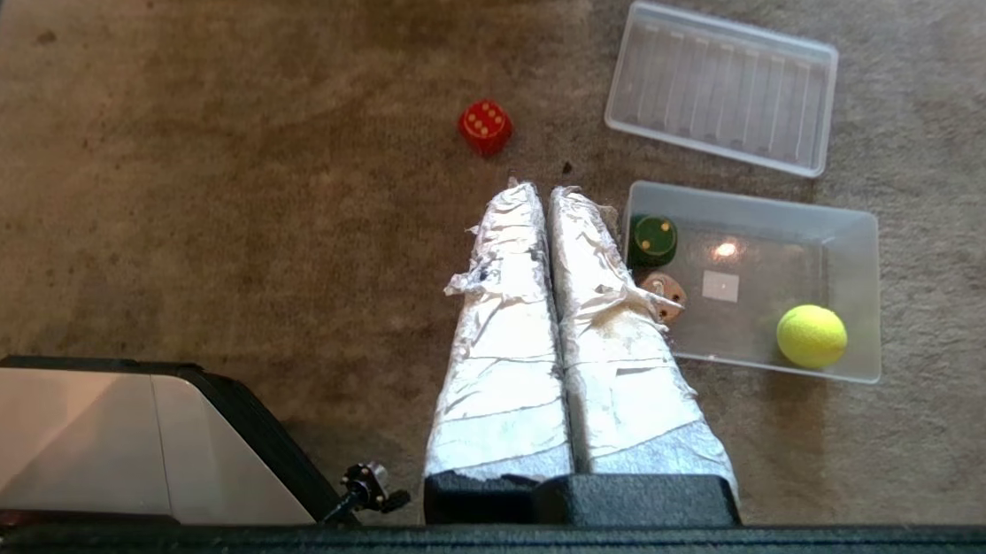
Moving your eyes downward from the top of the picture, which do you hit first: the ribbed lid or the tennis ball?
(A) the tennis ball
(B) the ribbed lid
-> (B) the ribbed lid
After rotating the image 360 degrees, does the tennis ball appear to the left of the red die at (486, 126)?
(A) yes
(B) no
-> (B) no
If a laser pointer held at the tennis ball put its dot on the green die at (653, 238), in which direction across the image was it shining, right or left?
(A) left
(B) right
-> (A) left
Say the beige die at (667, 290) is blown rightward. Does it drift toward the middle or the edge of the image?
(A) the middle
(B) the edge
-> (B) the edge
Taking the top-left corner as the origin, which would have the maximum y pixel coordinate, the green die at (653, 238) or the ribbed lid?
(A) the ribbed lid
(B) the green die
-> (B) the green die
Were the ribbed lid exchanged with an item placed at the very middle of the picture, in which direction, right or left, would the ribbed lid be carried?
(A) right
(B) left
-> (B) left
